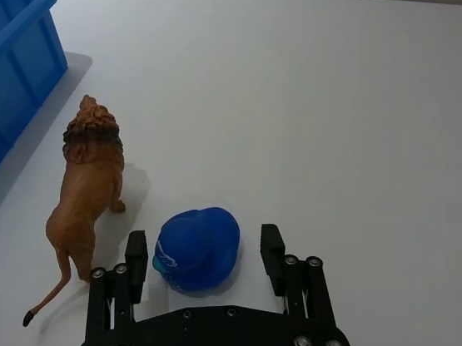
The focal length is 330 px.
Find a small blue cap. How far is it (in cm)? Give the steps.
Location: (197, 248)
Opposite edges: (155, 249), (238, 249)
Apparent size = 238 - 155 = 83 px
Real size ≈ 4.7 cm
Distance = focal length · real size / apparent size = 330 · 4.7 / 83 = 18.7 cm
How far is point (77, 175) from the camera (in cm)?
17.7
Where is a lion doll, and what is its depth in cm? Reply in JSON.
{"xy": [88, 194], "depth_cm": 17.5}
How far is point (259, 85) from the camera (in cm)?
30.0
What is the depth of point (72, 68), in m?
0.32
